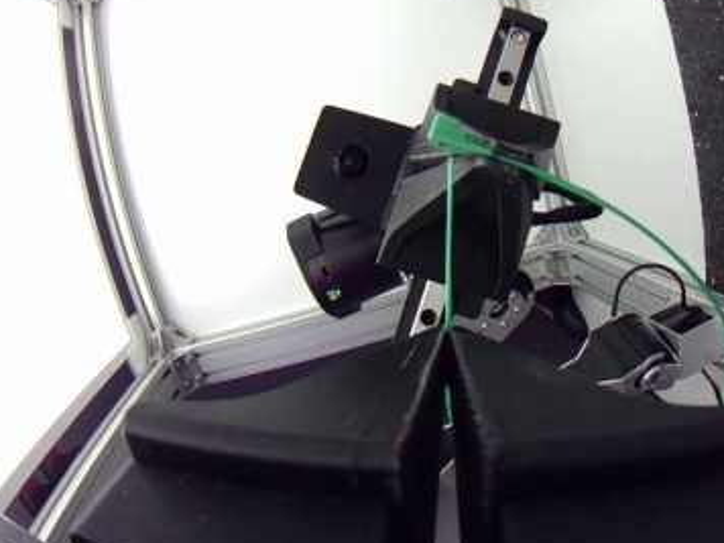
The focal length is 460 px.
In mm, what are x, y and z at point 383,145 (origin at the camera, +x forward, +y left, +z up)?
(197, -9, 55)

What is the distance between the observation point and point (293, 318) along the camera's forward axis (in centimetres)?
78.5

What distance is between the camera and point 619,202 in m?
0.586

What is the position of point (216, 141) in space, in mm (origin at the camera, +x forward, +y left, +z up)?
(731, 251, 209)

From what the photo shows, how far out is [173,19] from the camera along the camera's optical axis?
67.2 cm

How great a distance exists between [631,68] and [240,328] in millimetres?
729

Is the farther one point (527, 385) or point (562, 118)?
point (562, 118)

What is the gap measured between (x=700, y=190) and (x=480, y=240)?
390mm

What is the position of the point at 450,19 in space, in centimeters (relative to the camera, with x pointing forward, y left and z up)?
(69.2, -13.8, 42.7)

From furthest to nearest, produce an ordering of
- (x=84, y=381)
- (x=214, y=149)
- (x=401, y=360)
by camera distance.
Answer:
(x=214, y=149)
(x=84, y=381)
(x=401, y=360)

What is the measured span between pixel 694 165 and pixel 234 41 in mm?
705

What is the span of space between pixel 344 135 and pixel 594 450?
181 millimetres

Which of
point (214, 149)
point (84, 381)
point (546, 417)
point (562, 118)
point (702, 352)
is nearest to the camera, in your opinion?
point (546, 417)

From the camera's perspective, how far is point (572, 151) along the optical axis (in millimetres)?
683

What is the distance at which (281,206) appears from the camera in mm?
765

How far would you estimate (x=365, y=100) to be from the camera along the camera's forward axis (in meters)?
0.725

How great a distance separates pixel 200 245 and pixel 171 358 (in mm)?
203

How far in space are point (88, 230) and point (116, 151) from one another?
15.2 centimetres

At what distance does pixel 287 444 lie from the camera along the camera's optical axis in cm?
4.3

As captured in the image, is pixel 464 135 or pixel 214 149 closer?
pixel 464 135

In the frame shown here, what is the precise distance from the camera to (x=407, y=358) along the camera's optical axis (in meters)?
0.082

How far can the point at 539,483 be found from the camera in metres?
0.038

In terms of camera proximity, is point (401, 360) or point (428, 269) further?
point (428, 269)
